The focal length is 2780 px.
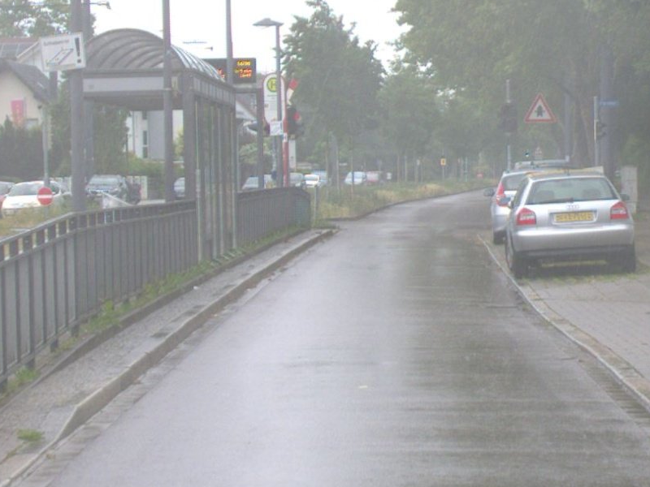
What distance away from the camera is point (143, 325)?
24040 mm

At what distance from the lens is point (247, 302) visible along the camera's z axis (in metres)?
30.2

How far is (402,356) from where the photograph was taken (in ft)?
70.2

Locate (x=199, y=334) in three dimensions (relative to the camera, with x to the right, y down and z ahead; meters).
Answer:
(-1.09, 0.79, 24.30)

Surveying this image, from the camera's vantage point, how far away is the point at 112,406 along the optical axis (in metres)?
17.0

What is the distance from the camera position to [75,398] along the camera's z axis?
669 inches

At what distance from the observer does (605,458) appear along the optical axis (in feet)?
48.4

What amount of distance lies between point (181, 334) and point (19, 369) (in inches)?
240

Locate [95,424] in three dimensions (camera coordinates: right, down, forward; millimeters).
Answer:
(-1326, 1043, 16159)

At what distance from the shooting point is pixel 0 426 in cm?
1568

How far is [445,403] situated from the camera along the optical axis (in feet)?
59.3

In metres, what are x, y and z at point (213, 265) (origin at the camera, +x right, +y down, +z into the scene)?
(-1.33, 0.26, 33.15)

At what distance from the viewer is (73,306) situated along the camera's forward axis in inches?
793
